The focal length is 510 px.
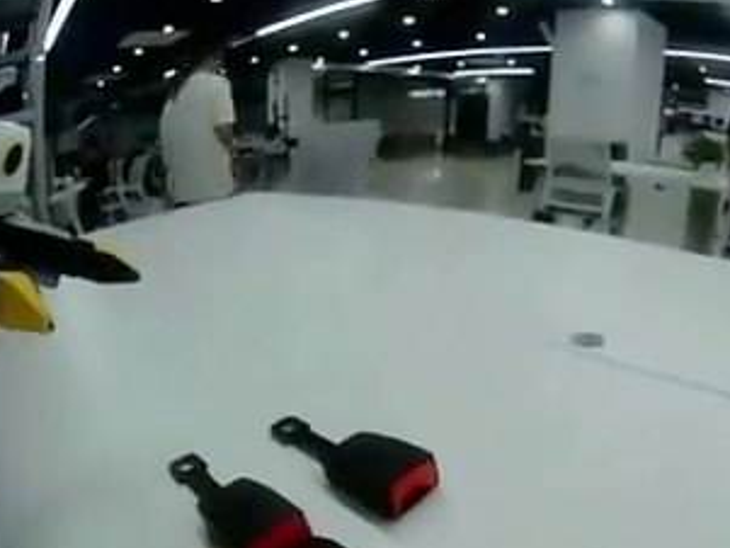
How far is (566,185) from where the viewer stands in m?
3.100

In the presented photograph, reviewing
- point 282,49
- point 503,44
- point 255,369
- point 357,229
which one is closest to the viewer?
point 255,369

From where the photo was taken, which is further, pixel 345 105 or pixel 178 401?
pixel 345 105

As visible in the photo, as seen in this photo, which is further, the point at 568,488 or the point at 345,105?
the point at 345,105

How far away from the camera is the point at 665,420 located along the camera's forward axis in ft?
1.247

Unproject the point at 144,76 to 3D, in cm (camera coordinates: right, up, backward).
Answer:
(-282.9, 241.9, -551.9)

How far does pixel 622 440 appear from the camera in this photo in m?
0.363

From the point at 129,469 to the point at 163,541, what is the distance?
0.347 ft

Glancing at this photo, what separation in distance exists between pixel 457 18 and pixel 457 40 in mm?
285

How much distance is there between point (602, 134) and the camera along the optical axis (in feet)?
14.867

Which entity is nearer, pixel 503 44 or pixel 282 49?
pixel 503 44

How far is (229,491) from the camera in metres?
0.315

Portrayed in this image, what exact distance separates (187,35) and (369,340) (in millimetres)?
6440

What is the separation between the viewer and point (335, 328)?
2.126ft

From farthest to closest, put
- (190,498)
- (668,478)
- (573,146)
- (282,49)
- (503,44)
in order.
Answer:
(282,49) → (503,44) → (573,146) → (190,498) → (668,478)

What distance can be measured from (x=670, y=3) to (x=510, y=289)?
5.429 meters

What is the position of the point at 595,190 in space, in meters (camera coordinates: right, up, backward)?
(1.422, 0.570, -2.991)

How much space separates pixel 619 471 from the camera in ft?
1.067

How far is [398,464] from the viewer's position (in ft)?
1.062

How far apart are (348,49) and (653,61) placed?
3.735m

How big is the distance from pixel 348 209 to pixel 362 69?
17.597ft

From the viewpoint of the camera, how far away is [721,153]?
3.006m

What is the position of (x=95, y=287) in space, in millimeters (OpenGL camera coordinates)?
(-581, -3, -981)
